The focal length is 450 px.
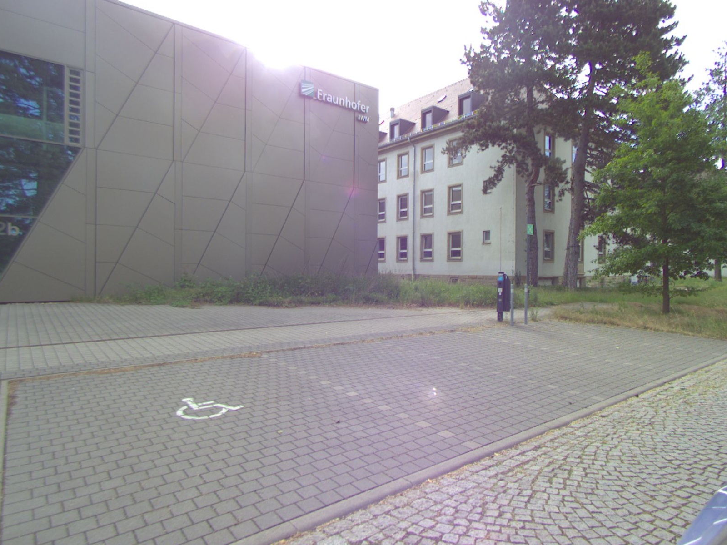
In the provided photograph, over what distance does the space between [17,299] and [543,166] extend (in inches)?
968

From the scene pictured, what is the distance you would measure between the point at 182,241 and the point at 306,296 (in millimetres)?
5125

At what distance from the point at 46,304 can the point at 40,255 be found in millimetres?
1755

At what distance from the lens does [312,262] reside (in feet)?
66.3

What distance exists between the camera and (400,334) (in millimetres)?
10005

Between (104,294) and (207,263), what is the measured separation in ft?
12.0

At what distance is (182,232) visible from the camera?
1682cm

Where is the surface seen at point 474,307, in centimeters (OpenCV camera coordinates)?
(397, 119, 1604)

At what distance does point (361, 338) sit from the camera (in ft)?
31.0

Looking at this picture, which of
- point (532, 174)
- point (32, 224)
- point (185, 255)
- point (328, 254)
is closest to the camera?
point (32, 224)

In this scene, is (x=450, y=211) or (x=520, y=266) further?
(x=450, y=211)

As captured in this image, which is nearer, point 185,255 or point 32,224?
point 32,224

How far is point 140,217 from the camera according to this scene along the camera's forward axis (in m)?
16.0

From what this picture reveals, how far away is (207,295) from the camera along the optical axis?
15.4 m

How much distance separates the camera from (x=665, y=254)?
46.5ft

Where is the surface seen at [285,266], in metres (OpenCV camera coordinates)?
(-3.34, -0.25, 19.36)

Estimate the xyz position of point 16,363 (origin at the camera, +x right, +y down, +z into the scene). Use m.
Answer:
(-5.05, 1.27, 6.66)

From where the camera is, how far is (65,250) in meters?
14.6

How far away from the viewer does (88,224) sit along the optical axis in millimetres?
14998

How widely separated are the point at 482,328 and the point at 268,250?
1057 cm

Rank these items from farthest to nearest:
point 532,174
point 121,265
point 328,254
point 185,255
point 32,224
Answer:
point 532,174 > point 328,254 > point 185,255 > point 121,265 > point 32,224

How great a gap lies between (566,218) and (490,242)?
22.9ft
